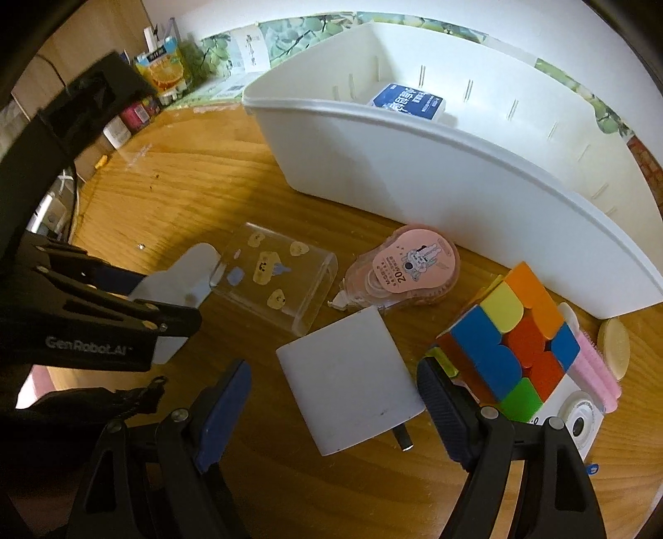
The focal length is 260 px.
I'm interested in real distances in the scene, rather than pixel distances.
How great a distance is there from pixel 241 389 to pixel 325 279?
2.75 inches

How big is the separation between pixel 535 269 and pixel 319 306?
0.139 m

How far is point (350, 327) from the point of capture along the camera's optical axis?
0.114 m

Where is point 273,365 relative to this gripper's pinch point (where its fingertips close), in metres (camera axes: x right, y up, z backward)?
(-0.037, -0.005, -0.012)

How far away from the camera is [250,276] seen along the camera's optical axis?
0.129 m

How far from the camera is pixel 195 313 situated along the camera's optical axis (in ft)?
0.452

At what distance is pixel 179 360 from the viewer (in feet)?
0.480

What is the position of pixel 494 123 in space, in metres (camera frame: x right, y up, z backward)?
(0.180, 0.192, -0.200)

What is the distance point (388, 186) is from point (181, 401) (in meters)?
0.185

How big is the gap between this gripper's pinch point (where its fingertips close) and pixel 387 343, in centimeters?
3.2

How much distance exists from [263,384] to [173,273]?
3.52 inches

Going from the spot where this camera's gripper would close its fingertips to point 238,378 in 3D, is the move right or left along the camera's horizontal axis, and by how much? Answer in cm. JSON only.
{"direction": "left", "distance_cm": 4.1}

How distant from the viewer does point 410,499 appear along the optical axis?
4.21 inches

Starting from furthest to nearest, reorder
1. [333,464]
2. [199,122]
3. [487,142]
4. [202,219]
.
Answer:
1. [199,122]
2. [202,219]
3. [333,464]
4. [487,142]

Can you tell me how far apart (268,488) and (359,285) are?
5.21 inches

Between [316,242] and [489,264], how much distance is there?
0.387 ft

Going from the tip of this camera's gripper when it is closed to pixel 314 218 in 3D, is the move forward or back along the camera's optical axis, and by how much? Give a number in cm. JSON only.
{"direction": "forward", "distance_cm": 4.2}

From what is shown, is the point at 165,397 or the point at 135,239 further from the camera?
the point at 135,239

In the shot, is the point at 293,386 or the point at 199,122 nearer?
the point at 293,386

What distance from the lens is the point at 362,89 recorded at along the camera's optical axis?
220mm

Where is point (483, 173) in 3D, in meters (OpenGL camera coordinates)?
(0.064, 0.052, -0.089)

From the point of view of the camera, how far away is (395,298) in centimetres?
13.2

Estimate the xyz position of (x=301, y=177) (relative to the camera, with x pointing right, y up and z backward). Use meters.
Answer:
(-0.022, 0.076, -0.157)

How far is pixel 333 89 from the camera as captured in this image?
0.588ft

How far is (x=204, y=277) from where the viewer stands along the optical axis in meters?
0.142

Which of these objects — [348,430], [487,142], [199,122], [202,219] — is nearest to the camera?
[487,142]

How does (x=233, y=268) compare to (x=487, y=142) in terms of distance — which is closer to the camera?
(x=487, y=142)
